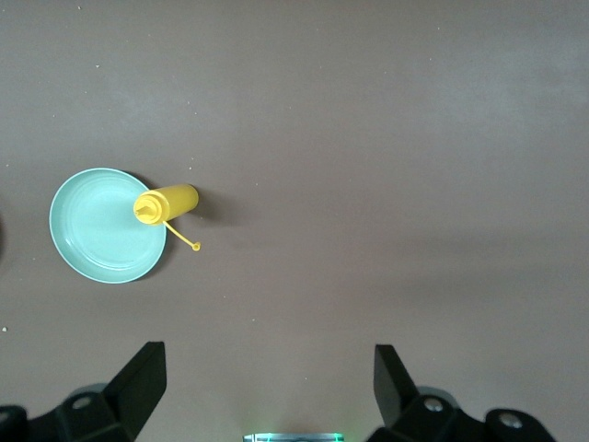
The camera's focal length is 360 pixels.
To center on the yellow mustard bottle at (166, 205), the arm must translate left.
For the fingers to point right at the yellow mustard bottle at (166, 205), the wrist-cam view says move up.
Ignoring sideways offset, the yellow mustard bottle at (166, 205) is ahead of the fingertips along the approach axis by 30.6cm.
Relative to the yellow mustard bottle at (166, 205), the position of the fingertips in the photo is lower.
